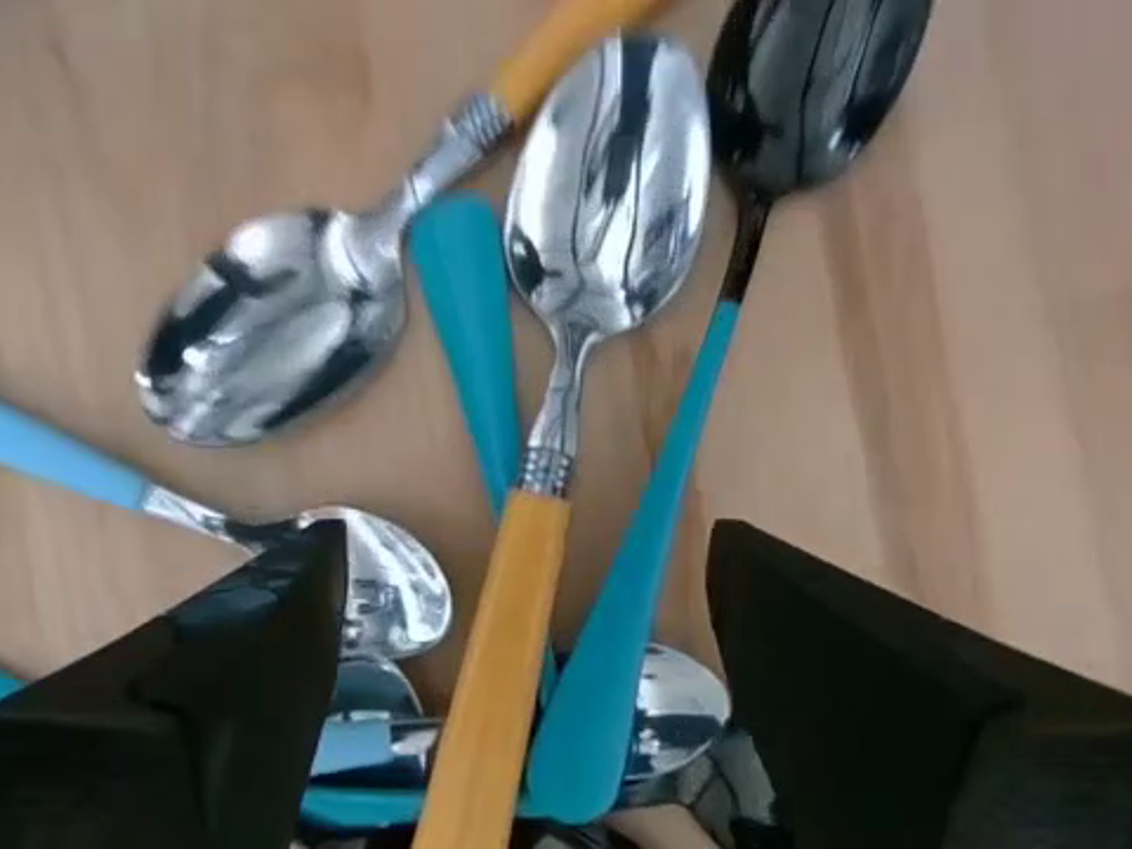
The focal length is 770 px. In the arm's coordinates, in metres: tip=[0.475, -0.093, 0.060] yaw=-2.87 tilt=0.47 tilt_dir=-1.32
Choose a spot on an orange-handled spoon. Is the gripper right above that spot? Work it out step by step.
Orange-handled spoon: at (550, 449)
Where the gripper would land: (506, 552)
Offset right in the image ≈ 0.010 m
Offset up in the image ≈ 0.021 m
Image right, in the arm's axes = (cos(yaw), sin(yaw)) = (cos(-2.87), sin(-2.87)) = (-0.963, -0.268)
Image up, in the arm's axes = (-sin(yaw), cos(yaw)) = (0.268, -0.963)
Move = offset right · image right + offset up · image up = 0.010 · (-0.963, -0.268) + 0.021 · (0.268, -0.963) = (-0.004, -0.023) m
Target = tip + move = (0.475, -0.093) + (-0.004, -0.023) = (0.471, -0.116) m
Length of the move = √((-0.004)² + (-0.023)²) = 0.023 m
Lined up (within 0.02 m)? 0.023 ≥ 0.02, so no
